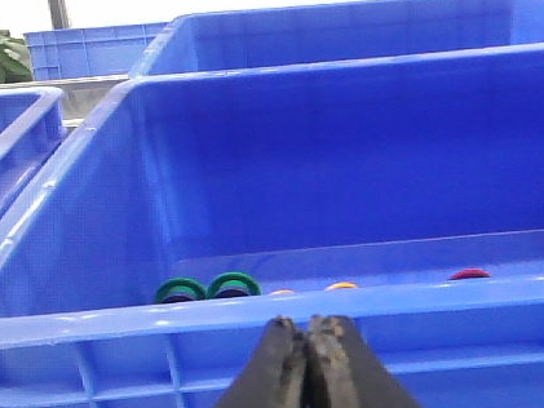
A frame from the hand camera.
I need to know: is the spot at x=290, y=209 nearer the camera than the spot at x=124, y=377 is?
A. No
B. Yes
A. No
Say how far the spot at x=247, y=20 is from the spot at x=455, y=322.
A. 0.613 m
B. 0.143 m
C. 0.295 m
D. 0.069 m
A. 0.613 m
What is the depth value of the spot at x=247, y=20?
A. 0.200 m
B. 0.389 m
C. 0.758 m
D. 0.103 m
C. 0.758 m
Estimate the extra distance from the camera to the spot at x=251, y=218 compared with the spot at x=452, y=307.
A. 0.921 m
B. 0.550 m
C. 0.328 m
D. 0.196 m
C. 0.328 m
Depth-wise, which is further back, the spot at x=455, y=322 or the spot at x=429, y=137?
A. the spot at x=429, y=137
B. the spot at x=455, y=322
A. the spot at x=429, y=137
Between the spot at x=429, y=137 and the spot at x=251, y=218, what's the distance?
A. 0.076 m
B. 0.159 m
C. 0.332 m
B. 0.159 m
